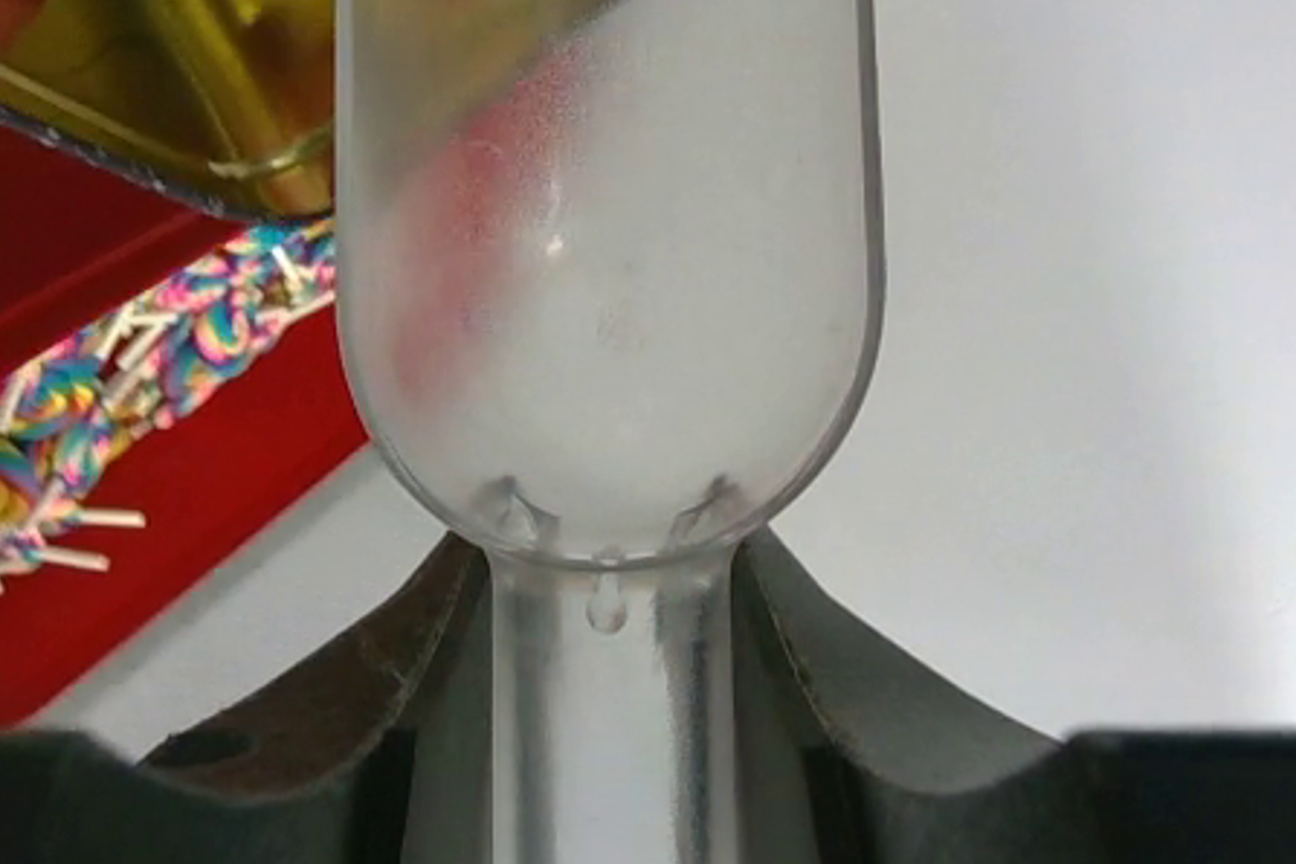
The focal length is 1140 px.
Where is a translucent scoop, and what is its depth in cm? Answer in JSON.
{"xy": [610, 230], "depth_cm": 12.3}
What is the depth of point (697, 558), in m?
0.117
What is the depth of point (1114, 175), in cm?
45.1
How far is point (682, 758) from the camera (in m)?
0.116
